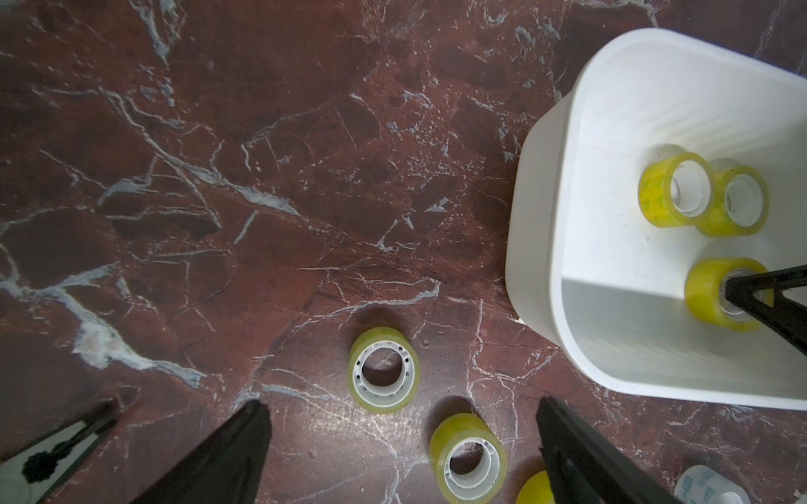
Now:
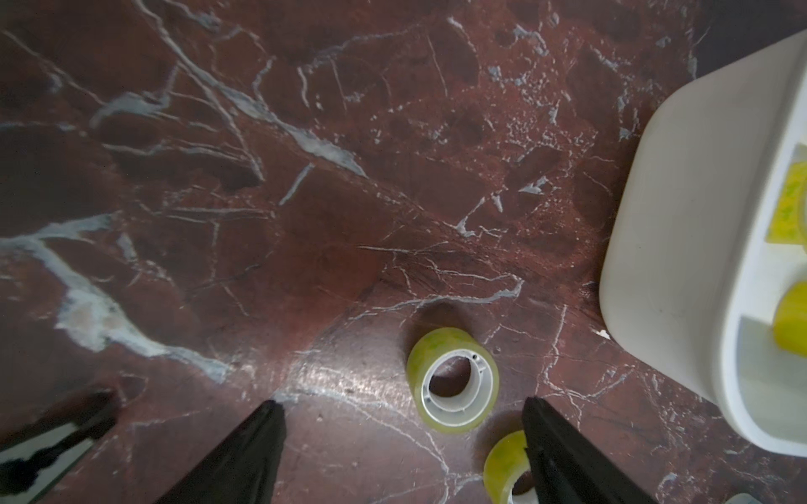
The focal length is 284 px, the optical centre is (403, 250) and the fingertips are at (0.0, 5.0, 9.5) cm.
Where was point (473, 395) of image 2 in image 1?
[402, 381]
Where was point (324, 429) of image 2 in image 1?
[282, 421]
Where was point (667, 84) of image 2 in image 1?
[539, 114]
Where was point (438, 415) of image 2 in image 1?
[373, 400]
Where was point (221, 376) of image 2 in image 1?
[196, 381]
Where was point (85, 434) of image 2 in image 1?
[92, 432]
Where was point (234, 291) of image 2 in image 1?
[203, 313]
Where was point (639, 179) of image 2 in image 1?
[518, 190]
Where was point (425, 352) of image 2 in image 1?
[357, 348]
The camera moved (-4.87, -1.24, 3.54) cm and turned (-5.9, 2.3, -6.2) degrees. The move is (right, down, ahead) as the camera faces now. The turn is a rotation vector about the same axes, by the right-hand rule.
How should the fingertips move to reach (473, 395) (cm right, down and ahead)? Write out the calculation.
Match in image 1: (402, 381)
Lens distortion: small
Corrected for the turn = (402, 381) rotated by (5.9, -2.3, 6.2) degrees = (379, 346)
Disparity in x = 379 − 473 = -94 px
Pixels from centre = 379 − 403 = -24 px
Depth = (focal length × move right − pixels from centre × move ahead) ÷ disparity = (284 × (-4.87) − (-24) × 3.54) ÷ (-94) = (-1383.08 − (-84.96)) ÷ (-94) = -1298.12 ÷ (-94) = 13.8 cm
Right of the camera ≈ 3.4 cm
Down from the camera ≈ 6.6 cm
Offset = (right, down, depth) − fingertips = (3.4, 6.6, 13.8) − (0.0, 5.0, 9.5) = (3.4, 1.6, 4.3) cm
Between the fingers? no
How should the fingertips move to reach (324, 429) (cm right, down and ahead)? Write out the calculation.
Match in image 1: (282, 421)
Lens distortion: small
Corrected for the turn = (282, 421) rotated by (5.9, -2.3, 6.2) degrees = (259, 372)
Disparity in x = 259 − 324 = -65 px
Pixels from centre = 259 − 403 = -144 px
Depth = (focal length × move right − pixels from centre × move ahead) ÷ disparity = (284 × (-4.87) − (-144) × 3.54) ÷ (-65) = (-1383.08 − (-509.76)) ÷ (-65) = -873.32 ÷ (-65) = 13.4 cm
Right of the camera ≈ -3.7 cm
Down from the camera ≈ 7.9 cm
Offset = (right, down, depth) − fingertips = (-3.7, 7.9, 13.4) − (0.0, 5.0, 9.5) = (-3.7, 2.9, 3.9) cm
Between the fingers? no
